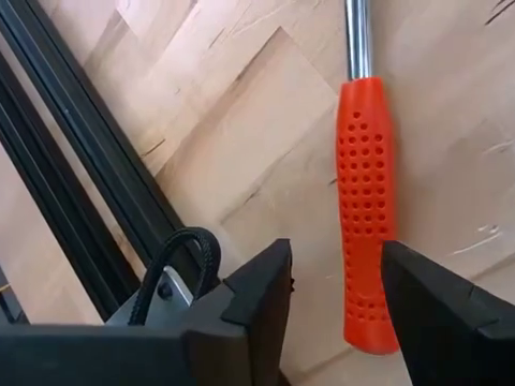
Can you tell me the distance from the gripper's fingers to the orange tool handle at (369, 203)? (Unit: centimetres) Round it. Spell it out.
Three centimetres.
